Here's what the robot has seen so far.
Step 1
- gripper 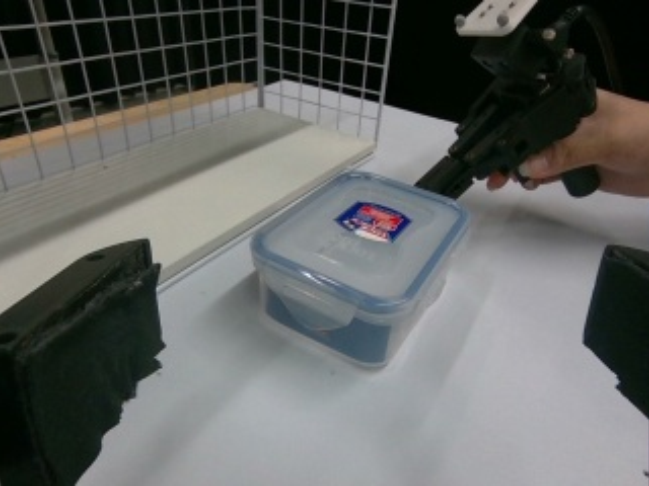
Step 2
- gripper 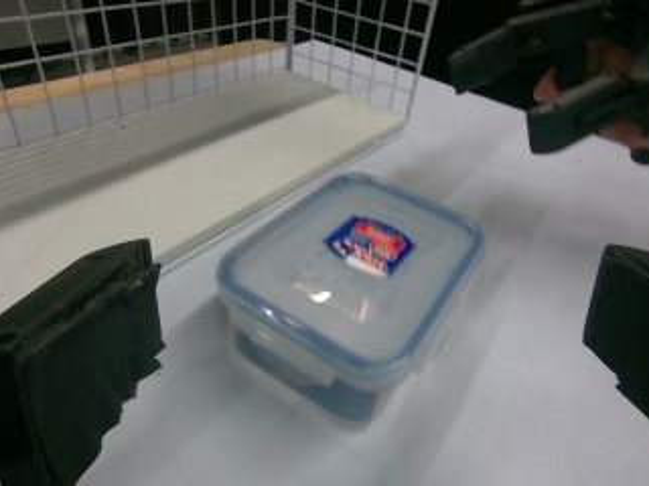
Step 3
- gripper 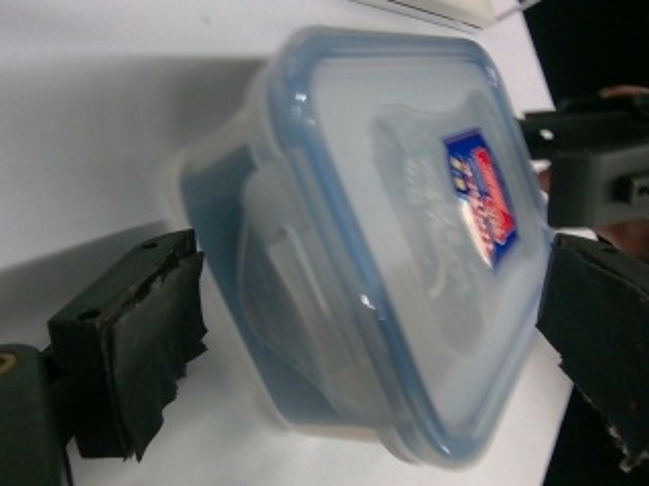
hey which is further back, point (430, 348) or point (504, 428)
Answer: point (504, 428)
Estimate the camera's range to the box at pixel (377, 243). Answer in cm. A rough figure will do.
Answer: 8cm
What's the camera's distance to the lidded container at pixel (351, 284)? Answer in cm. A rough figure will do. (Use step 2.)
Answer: 19cm
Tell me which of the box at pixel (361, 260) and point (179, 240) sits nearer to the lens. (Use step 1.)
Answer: the box at pixel (361, 260)
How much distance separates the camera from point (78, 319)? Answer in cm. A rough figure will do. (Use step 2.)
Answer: 7cm
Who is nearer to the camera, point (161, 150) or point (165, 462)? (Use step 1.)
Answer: point (165, 462)
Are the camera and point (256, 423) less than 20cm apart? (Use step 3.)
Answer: yes
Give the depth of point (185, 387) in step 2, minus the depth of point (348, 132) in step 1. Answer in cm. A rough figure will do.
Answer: -30cm
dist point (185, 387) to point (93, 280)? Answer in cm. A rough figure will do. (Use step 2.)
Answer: 14cm
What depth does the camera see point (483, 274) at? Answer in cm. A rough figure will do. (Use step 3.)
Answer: 11cm
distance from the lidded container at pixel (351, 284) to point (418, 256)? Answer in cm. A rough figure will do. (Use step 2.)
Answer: 4cm
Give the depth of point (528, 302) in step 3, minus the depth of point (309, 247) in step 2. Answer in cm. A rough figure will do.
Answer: -8cm
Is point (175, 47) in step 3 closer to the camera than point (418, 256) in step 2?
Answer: yes
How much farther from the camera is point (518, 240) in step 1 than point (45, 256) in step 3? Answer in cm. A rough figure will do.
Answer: 26cm
